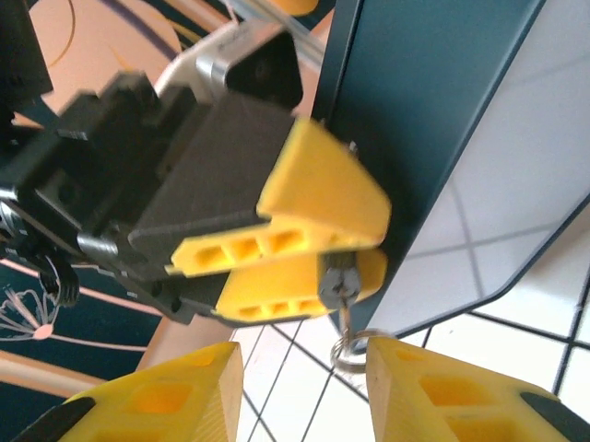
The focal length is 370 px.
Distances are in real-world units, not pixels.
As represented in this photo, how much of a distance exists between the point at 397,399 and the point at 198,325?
672 millimetres

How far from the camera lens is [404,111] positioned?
0.351 ft

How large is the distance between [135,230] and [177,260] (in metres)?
0.02

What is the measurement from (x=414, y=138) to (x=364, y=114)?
0.068ft

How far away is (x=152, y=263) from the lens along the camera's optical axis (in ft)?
0.35

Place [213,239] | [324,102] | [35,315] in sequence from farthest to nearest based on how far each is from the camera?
[35,315] → [324,102] → [213,239]

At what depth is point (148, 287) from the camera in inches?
5.16

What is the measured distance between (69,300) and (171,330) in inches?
22.30

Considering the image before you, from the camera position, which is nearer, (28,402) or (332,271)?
(332,271)

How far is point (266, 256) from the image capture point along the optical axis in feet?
0.35

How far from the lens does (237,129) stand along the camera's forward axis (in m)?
0.11

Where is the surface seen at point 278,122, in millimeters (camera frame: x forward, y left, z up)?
(107, 5, 30)

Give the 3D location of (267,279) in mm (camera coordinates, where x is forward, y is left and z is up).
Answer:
(139, 10, -21)

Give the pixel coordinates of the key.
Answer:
[343, 310]

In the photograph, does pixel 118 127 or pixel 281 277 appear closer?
pixel 118 127

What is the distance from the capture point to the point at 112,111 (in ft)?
0.36

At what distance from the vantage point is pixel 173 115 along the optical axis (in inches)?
5.02

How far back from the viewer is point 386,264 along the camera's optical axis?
0.14 metres
